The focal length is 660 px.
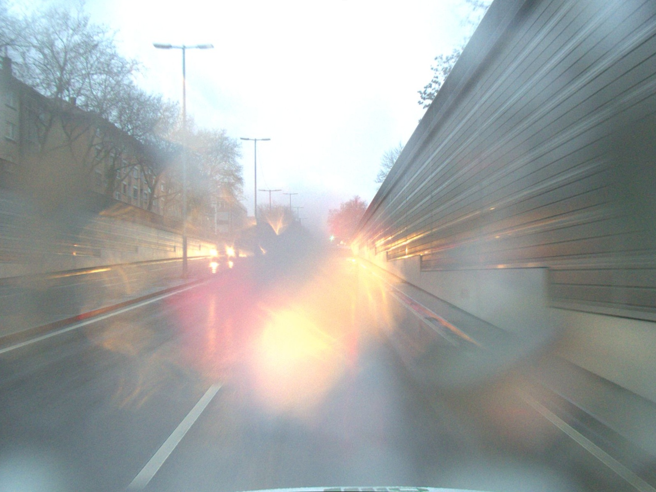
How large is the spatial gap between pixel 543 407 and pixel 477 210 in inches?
285

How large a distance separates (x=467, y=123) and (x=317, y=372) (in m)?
7.60

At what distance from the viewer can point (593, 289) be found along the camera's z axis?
24.2 ft

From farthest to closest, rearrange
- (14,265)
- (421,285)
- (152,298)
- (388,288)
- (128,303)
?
(14,265), (388,288), (421,285), (152,298), (128,303)

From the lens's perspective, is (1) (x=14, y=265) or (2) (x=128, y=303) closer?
(2) (x=128, y=303)

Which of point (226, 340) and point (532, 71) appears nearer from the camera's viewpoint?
point (532, 71)

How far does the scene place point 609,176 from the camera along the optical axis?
23.1 feet

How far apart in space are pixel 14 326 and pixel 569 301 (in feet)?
30.3

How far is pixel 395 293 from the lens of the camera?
21.1 metres

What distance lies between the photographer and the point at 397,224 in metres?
28.3

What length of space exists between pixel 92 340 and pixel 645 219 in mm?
8274

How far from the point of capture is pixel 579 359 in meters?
7.77

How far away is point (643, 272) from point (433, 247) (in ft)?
41.0

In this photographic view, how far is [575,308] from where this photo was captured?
7.87 metres

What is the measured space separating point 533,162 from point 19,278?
2644 cm

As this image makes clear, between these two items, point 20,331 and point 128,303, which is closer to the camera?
point 20,331

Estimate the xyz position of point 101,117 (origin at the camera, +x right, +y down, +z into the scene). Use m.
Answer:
(-20.78, -11.18, 61.00)

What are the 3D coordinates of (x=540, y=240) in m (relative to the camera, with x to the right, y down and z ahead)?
(2.96, -0.07, 9.15)

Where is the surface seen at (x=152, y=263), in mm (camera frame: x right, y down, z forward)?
(-13887, 1289, 52720)

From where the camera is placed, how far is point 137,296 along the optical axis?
57.4 ft

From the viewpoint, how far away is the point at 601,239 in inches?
286

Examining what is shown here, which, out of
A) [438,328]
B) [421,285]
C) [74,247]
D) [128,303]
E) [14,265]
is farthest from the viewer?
[74,247]

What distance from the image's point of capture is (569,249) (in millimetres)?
8131
